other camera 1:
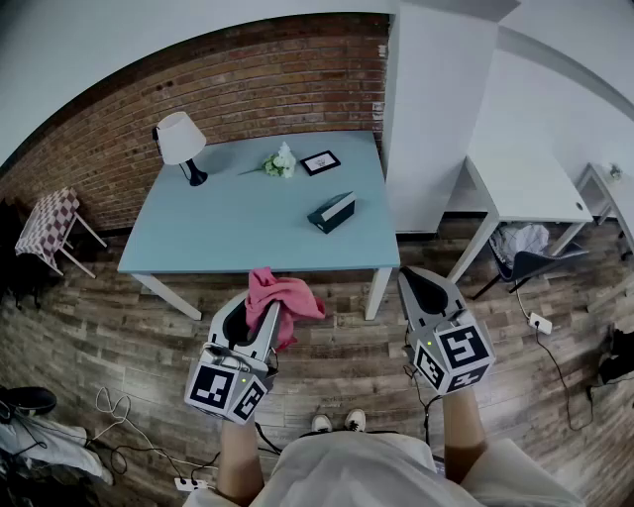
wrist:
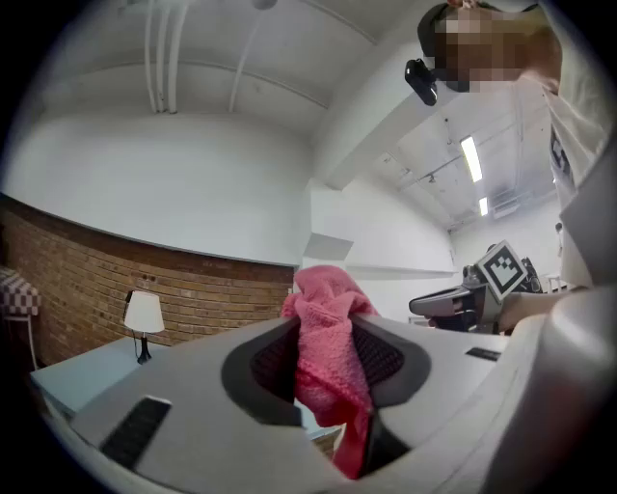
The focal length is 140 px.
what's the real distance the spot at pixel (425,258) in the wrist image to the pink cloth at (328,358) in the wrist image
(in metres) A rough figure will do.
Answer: 3.0
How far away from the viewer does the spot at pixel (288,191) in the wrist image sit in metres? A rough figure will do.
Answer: 1.3
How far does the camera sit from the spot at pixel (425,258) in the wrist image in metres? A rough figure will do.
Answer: 2.3
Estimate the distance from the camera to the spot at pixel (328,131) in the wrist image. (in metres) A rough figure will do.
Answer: 1.3
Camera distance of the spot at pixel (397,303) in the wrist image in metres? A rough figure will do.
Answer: 1.8
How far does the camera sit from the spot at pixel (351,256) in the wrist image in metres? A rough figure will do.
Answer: 1.4
